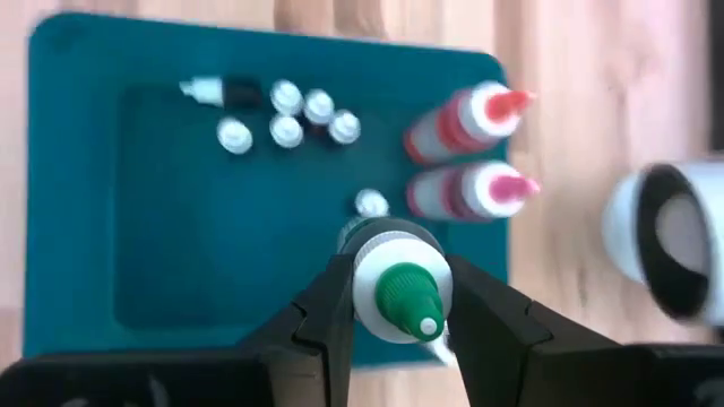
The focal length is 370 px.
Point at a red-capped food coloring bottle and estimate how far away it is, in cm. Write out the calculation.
Pixel: (464, 128)
Endpoints: (452, 97), (487, 148)
Size in pixels = √((487 - 452)² + (148 - 97)²) = 62 px
True size ≈ 3.5 cm
Distance from the camera = focal length × true size / size in pixels = 370 × 3.5 / 62 = 20.9 cm
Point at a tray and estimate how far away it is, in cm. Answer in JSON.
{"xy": [182, 231], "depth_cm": 24.9}
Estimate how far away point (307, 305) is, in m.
0.074
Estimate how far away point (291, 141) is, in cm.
23.0
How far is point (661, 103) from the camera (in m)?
0.342
